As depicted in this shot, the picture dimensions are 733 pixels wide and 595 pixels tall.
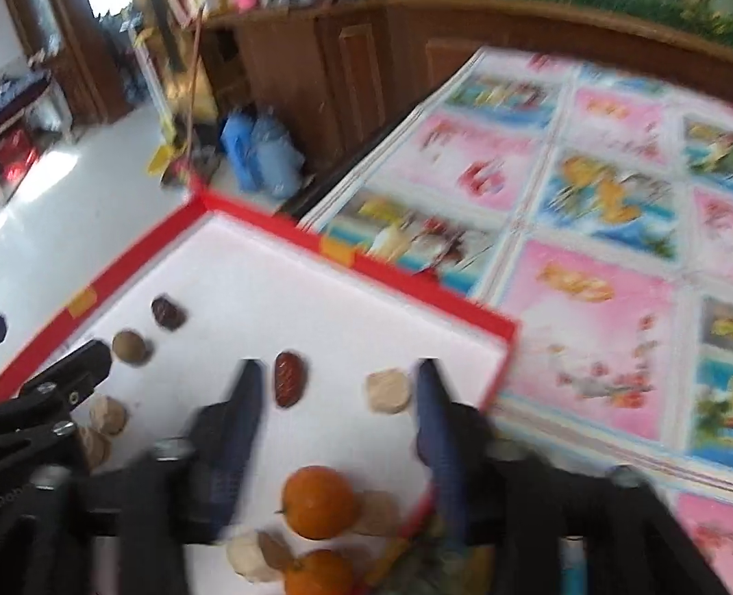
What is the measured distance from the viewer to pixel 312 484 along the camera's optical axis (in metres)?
0.164

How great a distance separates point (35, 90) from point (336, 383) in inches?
144.89

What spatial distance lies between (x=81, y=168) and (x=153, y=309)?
116.01 inches

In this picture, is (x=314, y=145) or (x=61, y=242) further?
(x=61, y=242)

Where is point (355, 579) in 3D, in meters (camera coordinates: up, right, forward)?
(-0.117, -0.002, 0.146)

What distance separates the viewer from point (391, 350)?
24.0 cm

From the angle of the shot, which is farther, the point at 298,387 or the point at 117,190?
the point at 117,190

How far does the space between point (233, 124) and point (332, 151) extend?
420mm

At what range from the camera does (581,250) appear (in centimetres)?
28.0

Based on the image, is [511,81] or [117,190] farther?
[117,190]

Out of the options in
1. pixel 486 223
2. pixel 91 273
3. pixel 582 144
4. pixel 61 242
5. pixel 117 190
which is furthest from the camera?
pixel 117 190

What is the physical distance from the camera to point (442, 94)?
0.454 meters

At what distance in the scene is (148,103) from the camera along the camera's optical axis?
305.0 centimetres

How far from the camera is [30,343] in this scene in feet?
0.733

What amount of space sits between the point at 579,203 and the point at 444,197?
0.117m

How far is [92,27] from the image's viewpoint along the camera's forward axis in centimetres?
234.1

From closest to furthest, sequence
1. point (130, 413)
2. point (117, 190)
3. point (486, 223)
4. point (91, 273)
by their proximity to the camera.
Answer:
point (130, 413) < point (486, 223) < point (91, 273) < point (117, 190)

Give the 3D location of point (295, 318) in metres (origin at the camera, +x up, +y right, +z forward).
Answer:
(-0.013, -0.044, 0.259)

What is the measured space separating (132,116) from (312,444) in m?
3.625

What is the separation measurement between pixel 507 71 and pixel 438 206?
0.309 m

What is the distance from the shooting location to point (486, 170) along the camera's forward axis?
35.7 cm

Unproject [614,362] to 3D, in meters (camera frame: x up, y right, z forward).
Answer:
(-0.041, 0.149, 0.219)

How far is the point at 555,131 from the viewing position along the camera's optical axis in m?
0.392
